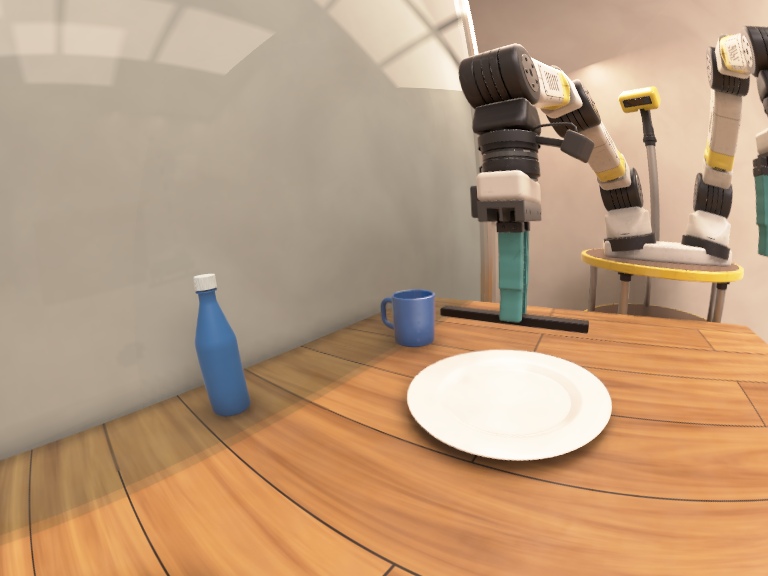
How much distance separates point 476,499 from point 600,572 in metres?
0.123

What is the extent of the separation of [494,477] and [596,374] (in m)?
0.263

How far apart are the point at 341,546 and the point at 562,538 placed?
0.541ft

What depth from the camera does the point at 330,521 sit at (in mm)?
205

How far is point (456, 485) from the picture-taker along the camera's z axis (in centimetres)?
23.8

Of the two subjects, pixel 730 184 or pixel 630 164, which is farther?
pixel 630 164

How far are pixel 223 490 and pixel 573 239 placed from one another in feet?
4.685

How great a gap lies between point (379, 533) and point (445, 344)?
40.2cm

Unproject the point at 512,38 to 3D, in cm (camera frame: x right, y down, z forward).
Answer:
(61.3, -119.0, 111.1)

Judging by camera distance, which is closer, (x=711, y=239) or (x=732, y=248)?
(x=711, y=239)

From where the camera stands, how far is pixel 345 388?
0.431 meters

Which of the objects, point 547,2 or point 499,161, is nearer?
point 499,161

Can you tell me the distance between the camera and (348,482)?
0.252 metres

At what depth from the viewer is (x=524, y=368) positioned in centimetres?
42.8

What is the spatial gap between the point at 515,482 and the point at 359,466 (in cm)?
14.6

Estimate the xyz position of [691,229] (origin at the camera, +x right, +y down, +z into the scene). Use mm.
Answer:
(866, -165, 592)

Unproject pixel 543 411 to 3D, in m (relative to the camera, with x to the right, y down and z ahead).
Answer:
(0.186, 0.144, 0.321)

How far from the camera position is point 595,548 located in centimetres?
13.9

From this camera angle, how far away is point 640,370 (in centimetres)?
36.8

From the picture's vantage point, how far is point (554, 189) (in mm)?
1206

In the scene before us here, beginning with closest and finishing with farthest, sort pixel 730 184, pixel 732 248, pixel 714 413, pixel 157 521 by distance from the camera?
1. pixel 157 521
2. pixel 714 413
3. pixel 730 184
4. pixel 732 248

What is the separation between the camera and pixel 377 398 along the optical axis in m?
0.401

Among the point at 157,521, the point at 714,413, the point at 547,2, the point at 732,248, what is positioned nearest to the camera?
the point at 157,521
